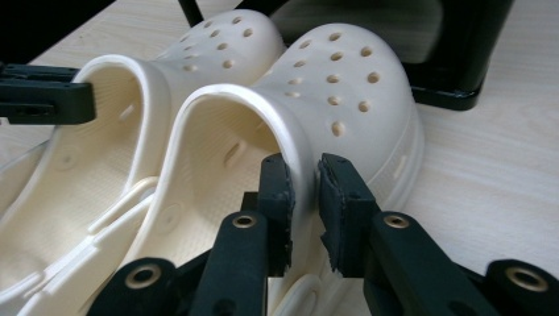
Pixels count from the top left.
(1) Find the distance between the spot at (410, 178) and the camera. Answer in m.
Solution: I'd estimate 0.173 metres.
(2) Is the separation between the spot at (466, 149) and the camera under 0.28 metres?
Solution: yes
(3) If I'm looking through this camera, how far away is the spot at (86, 281)? Answer in m.
Solution: Its depth is about 0.134 metres.
(4) Find the distance between the spot at (199, 184) and the camera. Answer in m.
Solution: Roughly 0.148 metres.
(5) I want to know how far the spot at (352, 252) is from the camera. Answer in m.
Solution: That's 0.074 metres.
(6) Estimate depth: the spot at (306, 55). Answer in m.
Solution: The camera is 0.175 metres from the spot at (306, 55).
(7) How far is the spot at (466, 149) away from the spot at (306, 55)? Answer in m.
Solution: That's roughly 0.120 metres.
